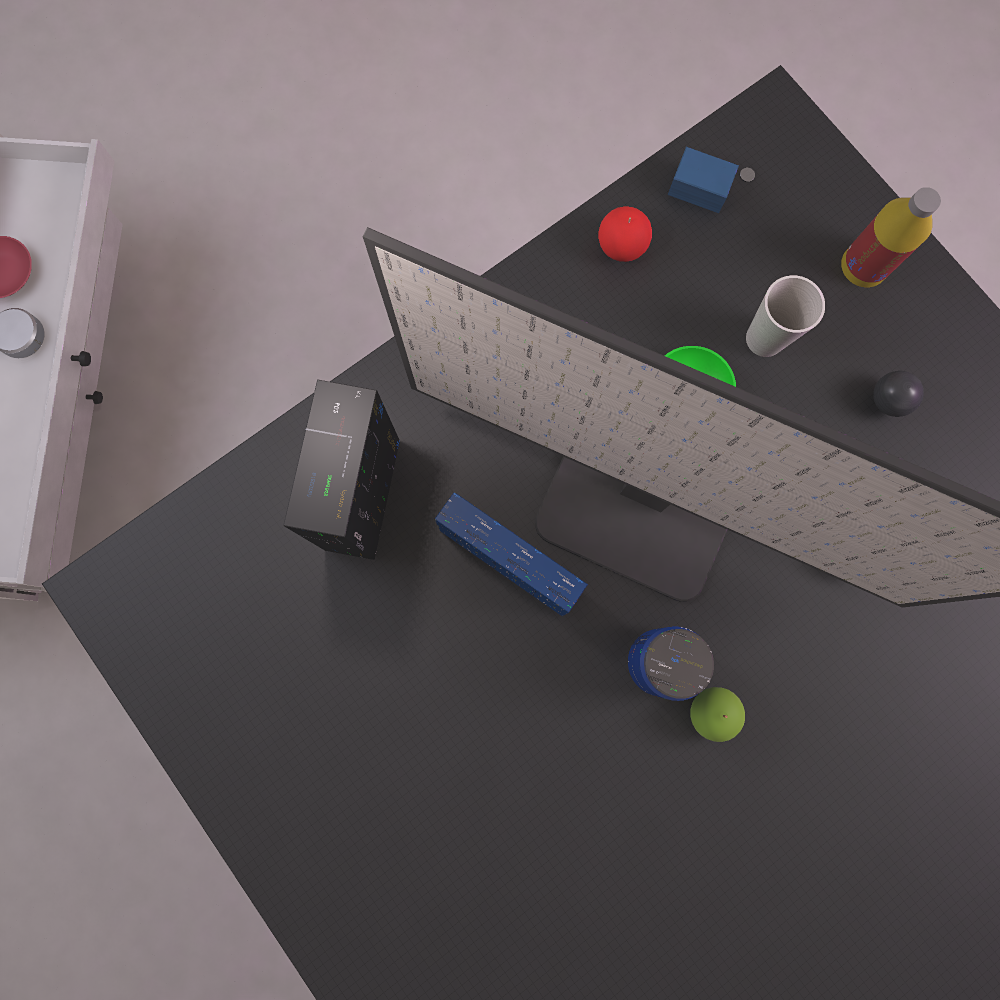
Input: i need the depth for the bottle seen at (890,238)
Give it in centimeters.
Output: The bottle seen at (890,238) lies at roughly 101.1 cm from the camera.
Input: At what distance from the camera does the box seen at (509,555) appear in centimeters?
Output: Relative to the camera, the box seen at (509,555) sits at a depth of 96.2 cm.
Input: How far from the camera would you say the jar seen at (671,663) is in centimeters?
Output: By my estimate, the jar seen at (671,663) is 92.8 cm from the camera.
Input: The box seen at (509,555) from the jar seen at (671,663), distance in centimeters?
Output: A straight line from the box seen at (509,555) to the jar seen at (671,663) would be 21.0 cm long.
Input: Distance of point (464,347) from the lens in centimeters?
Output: The camera sees point (464,347) at a depth of 76.0 cm.
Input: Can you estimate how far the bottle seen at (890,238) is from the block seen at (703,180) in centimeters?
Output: As the crow flies, the block seen at (703,180) to the bottle seen at (890,238) is 24.0 cm.
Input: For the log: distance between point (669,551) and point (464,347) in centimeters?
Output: From point (669,551) to point (464,347) it is 42.6 cm.
